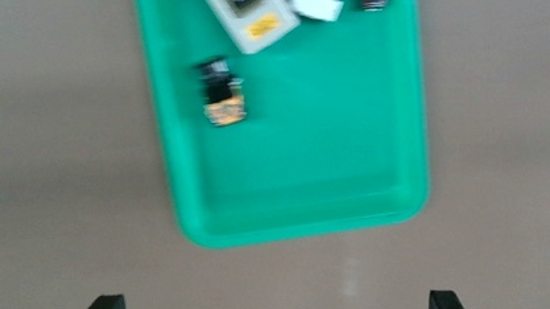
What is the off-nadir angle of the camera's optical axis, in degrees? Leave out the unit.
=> 19
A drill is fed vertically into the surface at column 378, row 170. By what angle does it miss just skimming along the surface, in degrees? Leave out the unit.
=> 89
